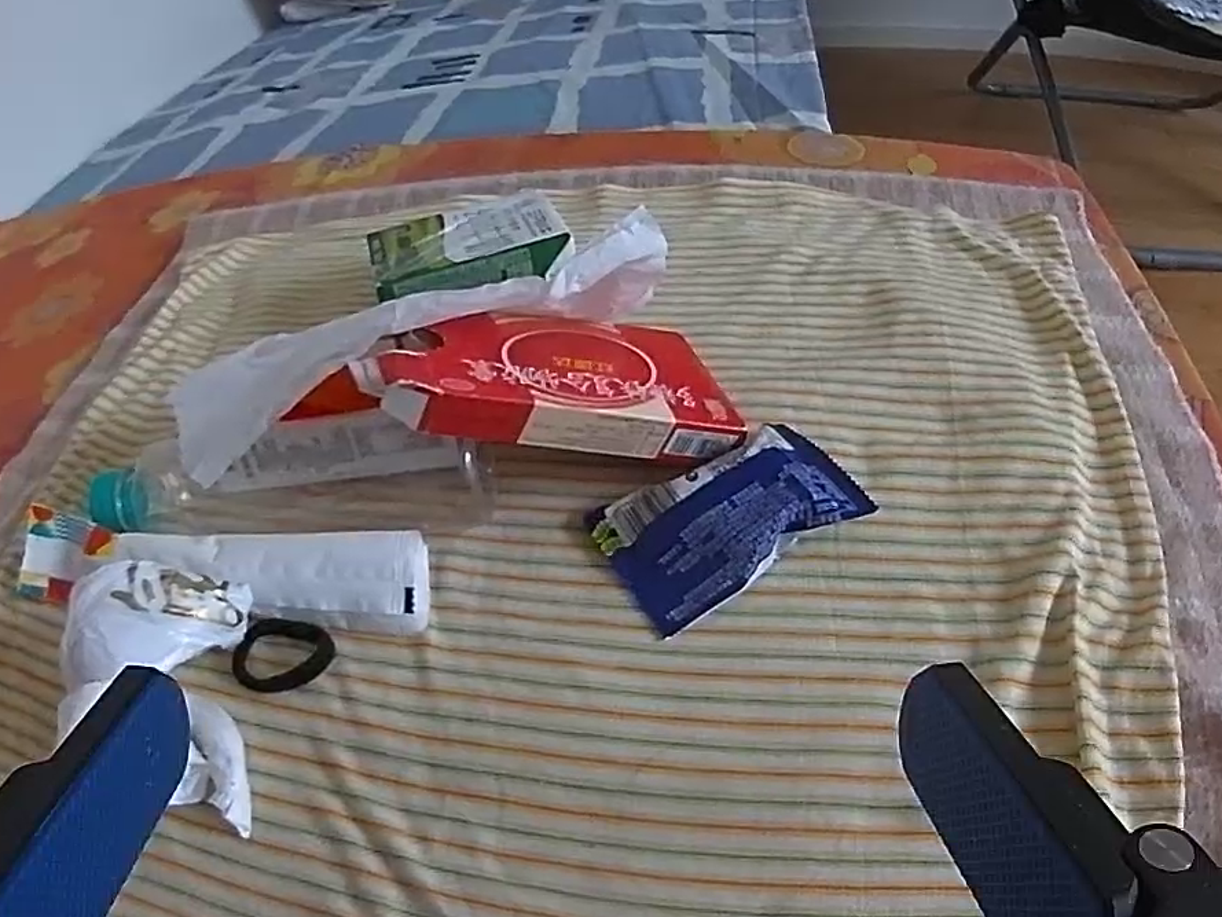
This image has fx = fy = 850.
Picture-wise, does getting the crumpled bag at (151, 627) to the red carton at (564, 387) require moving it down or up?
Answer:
up
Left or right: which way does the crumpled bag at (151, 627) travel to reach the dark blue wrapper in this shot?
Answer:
right
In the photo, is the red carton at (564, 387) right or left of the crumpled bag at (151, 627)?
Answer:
right
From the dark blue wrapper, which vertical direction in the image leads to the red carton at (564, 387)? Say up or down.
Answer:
up
